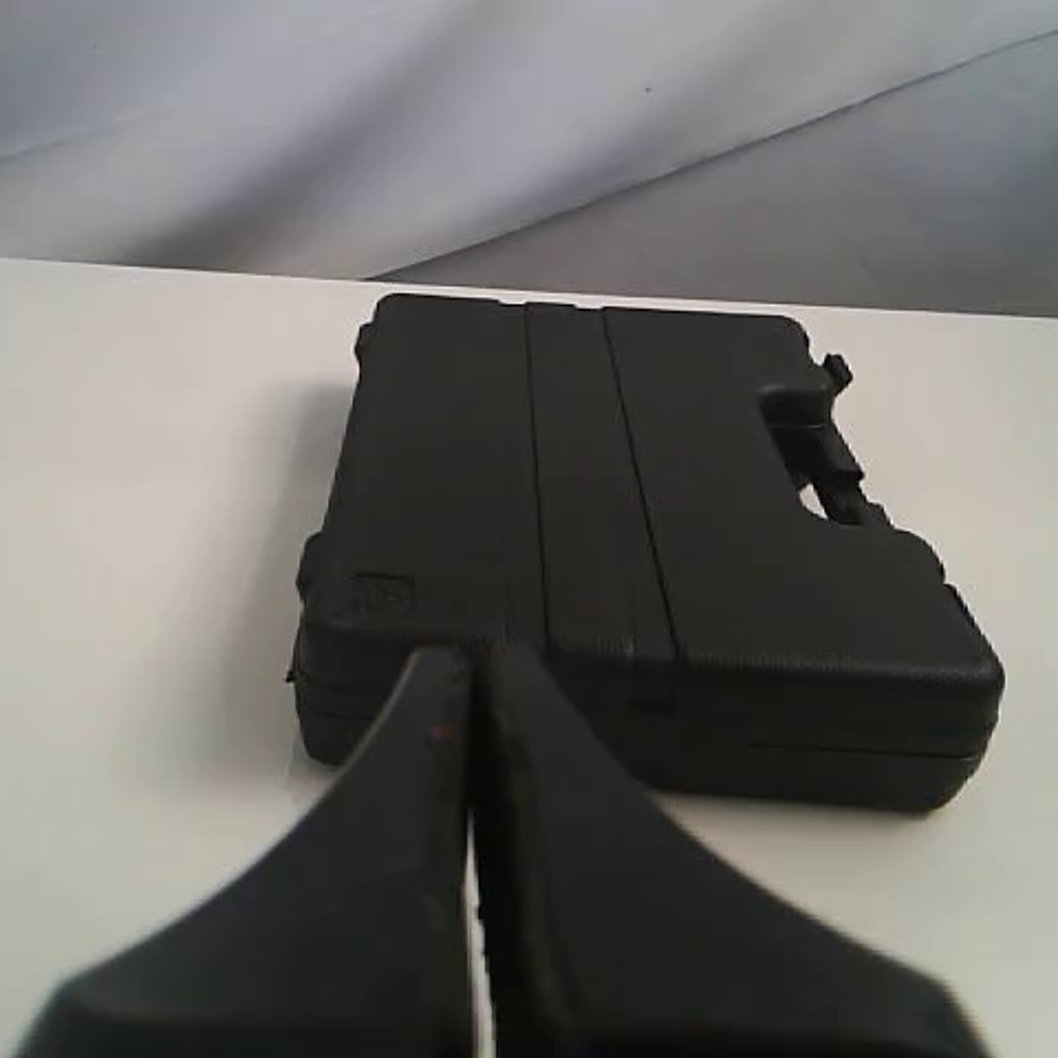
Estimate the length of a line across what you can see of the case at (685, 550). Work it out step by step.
True size ≈ 21.0 cm
Edges: (325, 520), (942, 572)
Size in the image = √((942 - 325)² + (572 - 520)²) = 619 px
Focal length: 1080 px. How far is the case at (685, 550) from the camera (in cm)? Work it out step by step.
Depth = focal length · true size / size in the image = 1080 · 21.0 / 619 = 36.6 cm
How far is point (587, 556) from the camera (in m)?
0.354
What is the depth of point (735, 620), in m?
0.331
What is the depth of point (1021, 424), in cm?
57.1
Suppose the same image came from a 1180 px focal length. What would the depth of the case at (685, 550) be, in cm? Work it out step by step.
Depth = focal length · true size / size in the image = 1180 · 21.0 / 619 = 40.0 cm
